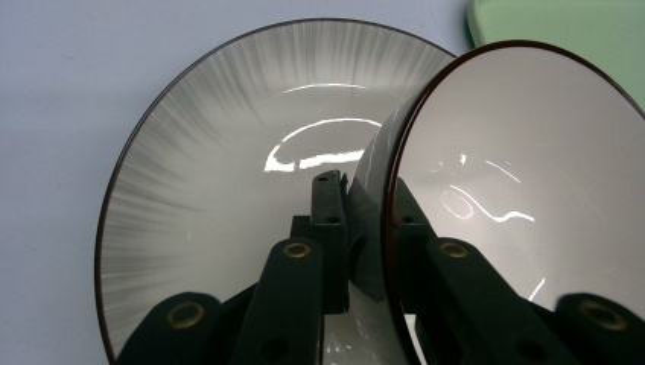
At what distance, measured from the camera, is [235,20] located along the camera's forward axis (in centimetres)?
16.3

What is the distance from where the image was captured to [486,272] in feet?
0.21

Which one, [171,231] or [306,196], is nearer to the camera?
[171,231]

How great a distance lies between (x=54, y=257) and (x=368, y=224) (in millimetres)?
119

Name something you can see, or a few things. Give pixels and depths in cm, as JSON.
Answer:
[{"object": "small bowl", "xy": [525, 198], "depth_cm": 15.1}, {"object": "larger streaked bowl", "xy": [221, 175], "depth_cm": 13.7}]

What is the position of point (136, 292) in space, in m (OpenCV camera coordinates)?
(-0.065, 0.038, 0.114)

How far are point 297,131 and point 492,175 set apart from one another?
0.304 ft

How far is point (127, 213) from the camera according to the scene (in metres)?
0.11

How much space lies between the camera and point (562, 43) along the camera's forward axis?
0.699 feet

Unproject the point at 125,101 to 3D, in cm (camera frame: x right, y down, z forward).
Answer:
(-8.5, -3.5, 14.1)

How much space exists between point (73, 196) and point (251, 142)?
0.07 metres

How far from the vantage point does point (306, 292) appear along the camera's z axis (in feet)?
0.20

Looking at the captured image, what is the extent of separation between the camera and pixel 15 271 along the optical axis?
118mm

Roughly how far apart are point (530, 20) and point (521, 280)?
0.549 feet

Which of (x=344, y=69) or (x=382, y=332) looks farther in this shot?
(x=344, y=69)

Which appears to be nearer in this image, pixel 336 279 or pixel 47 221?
pixel 336 279

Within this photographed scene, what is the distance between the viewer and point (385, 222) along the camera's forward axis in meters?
0.07

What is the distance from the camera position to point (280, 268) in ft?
0.22
